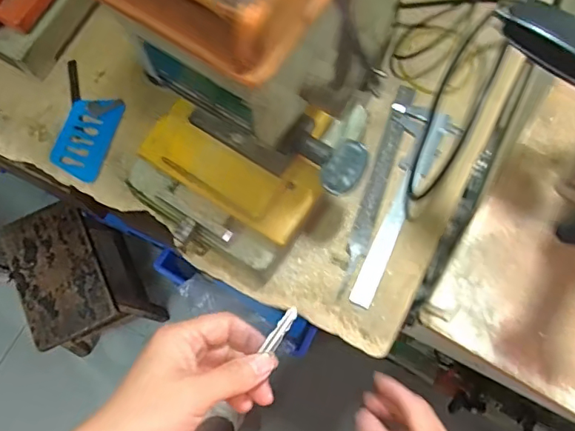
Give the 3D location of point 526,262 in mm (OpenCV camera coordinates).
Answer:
(173, 34, 360)

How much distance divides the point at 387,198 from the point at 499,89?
0.18 metres

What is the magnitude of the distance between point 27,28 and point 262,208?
33.3cm

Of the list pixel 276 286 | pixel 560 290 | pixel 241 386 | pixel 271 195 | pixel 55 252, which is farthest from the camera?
pixel 55 252

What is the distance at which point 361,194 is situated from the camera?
0.52 meters

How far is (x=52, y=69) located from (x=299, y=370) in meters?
0.88

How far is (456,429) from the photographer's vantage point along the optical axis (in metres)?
1.09

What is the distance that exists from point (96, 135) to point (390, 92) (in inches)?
12.86

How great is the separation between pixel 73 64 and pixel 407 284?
17.49 inches

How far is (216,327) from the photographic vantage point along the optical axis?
303mm

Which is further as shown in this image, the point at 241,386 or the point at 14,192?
the point at 14,192

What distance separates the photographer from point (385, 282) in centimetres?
49.0

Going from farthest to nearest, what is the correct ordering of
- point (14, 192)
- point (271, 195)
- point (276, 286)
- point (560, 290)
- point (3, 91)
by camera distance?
point (14, 192), point (3, 91), point (276, 286), point (271, 195), point (560, 290)

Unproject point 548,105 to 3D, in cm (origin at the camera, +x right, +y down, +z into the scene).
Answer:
(20.8, -8.7, 39.5)

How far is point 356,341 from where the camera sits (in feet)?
1.56

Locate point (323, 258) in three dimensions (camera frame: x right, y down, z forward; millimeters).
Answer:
(36, 43, 502)

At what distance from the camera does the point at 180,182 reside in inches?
17.65

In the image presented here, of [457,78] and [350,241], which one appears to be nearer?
[350,241]

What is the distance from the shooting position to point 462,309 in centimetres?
35.6

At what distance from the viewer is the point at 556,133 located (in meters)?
0.38

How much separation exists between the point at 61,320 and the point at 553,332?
883 mm

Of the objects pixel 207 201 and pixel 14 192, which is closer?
pixel 207 201

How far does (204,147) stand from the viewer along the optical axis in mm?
441
